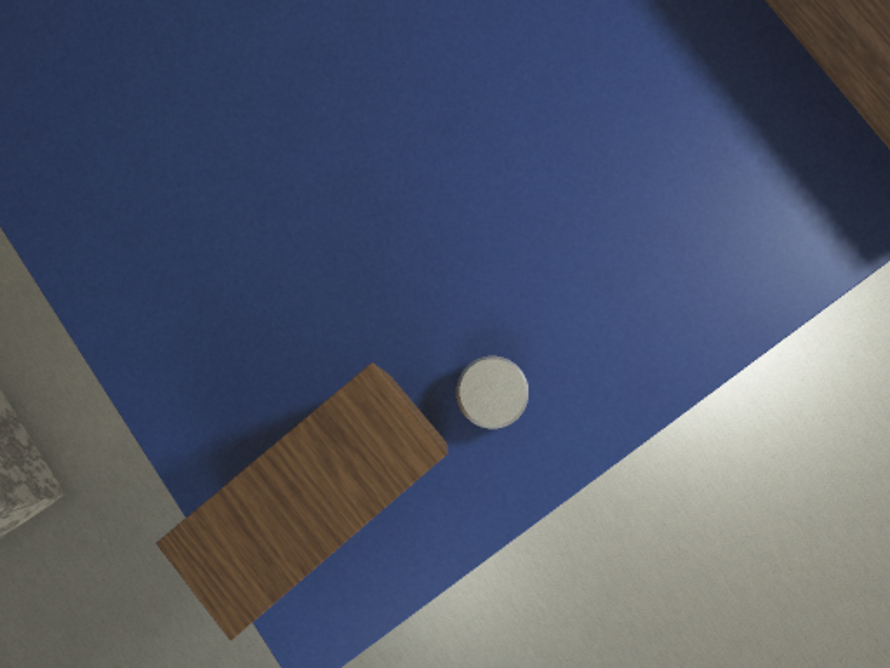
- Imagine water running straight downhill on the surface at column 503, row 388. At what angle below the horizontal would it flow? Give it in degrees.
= 0
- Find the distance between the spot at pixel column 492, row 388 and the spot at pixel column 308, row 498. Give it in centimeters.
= 25.7
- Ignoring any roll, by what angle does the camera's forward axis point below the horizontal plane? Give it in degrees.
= 83
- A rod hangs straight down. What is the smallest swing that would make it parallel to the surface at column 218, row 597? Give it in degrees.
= 90
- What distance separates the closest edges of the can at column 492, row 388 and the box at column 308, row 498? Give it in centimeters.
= 3.7
